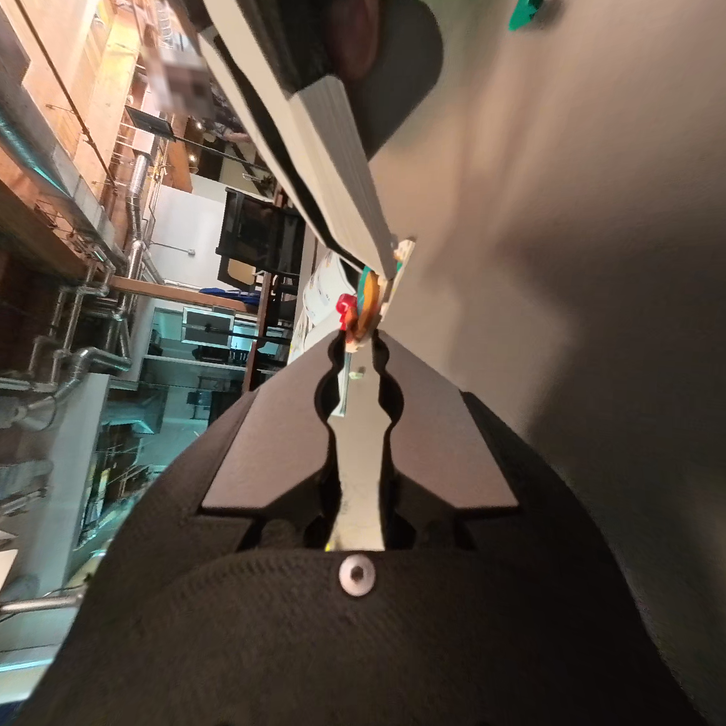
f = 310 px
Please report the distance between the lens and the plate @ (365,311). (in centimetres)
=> 13.4 cm
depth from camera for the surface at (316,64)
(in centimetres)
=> 7.6 cm
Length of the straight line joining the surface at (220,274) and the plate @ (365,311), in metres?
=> 2.705 m
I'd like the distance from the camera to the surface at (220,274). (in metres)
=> 2.486 m
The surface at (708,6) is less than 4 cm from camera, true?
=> no
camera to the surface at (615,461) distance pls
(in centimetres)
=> 8.8 cm
